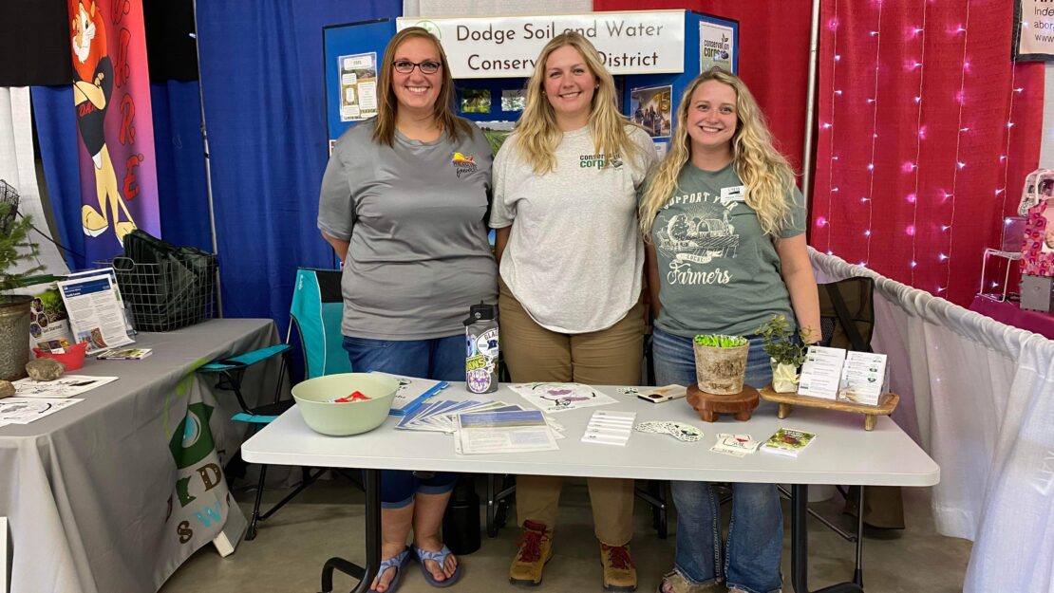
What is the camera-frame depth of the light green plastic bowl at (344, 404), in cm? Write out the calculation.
Edge pixels: (291, 392), (399, 384)
True size across the line of sight ~ 22.3 cm
Apparent size = sqrt((399 - 291)**2 + (392 - 384)**2) = 108 px
Focal length ~ 670 px
Distance = focal length * true size / apparent size = 670 * 22.3 / 108 = 138.3 cm
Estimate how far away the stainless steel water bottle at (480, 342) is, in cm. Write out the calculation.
Edge pixels: (481, 303), (482, 393)
True size across the line of sight ~ 21.9 cm
Apparent size = sqrt((482 - 481)**2 + (393 - 303)**2) = 90 px
Distance = focal length * true size / apparent size = 670 * 21.9 / 90 = 163.0 cm
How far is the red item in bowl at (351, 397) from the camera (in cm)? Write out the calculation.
Edge pixels: (333, 401), (370, 397)
True size across the line of sight ~ 8.0 cm
Apparent size = sqrt((370 - 333)**2 + (401 - 397)**2) = 37 px
Distance = focal length * true size / apparent size = 670 * 8.0 / 37 = 144.9 cm
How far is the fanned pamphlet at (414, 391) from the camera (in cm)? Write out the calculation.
Edge pixels: (371, 374), (447, 384)
True size across the line of sight ~ 18.8 cm
Apparent size = sqrt((447 - 371)**2 + (384 - 374)**2) = 77 px
Distance = focal length * true size / apparent size = 670 * 18.8 / 77 = 163.6 cm
